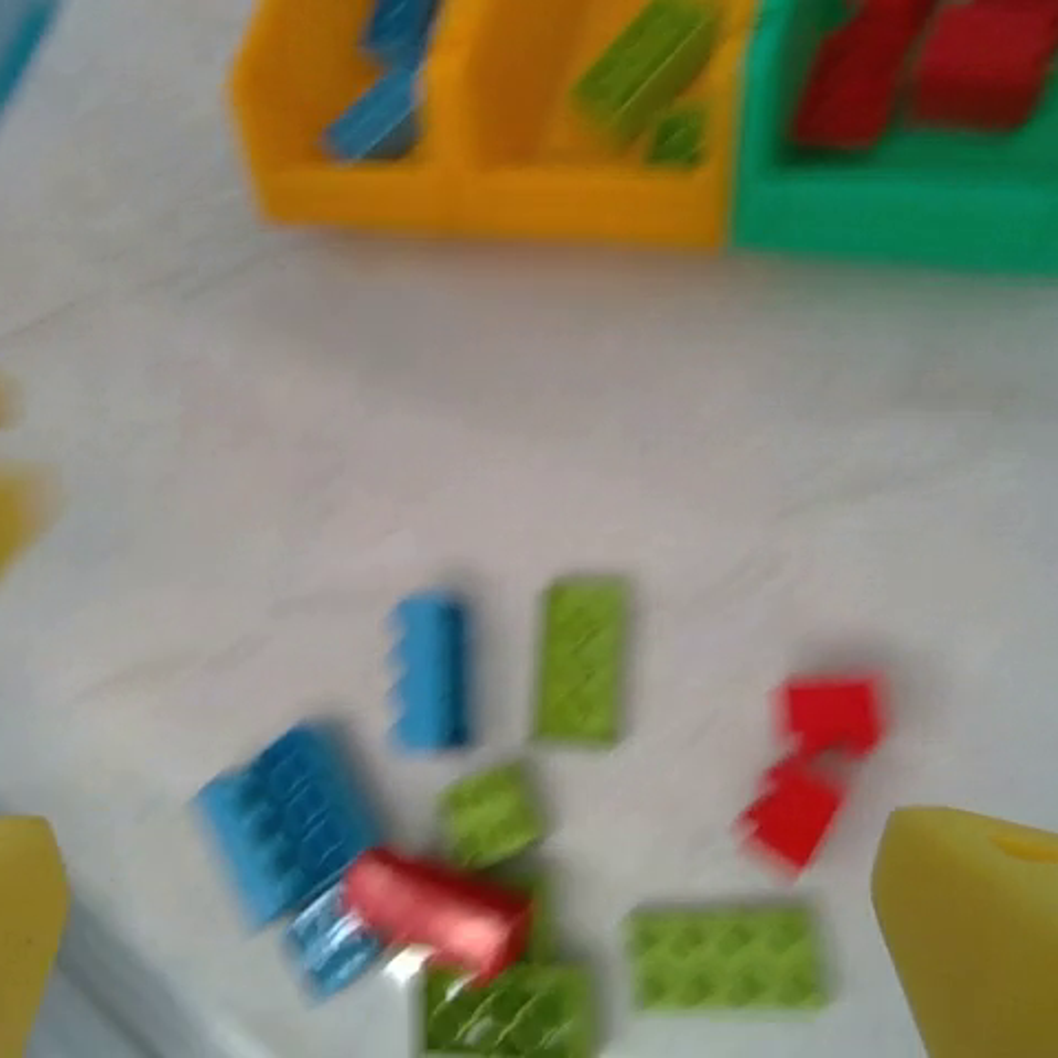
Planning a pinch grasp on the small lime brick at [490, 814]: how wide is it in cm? about 3.6 cm
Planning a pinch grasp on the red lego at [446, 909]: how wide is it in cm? about 2.9 cm
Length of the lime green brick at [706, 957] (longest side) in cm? about 6.2 cm
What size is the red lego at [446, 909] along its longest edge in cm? about 6.8 cm
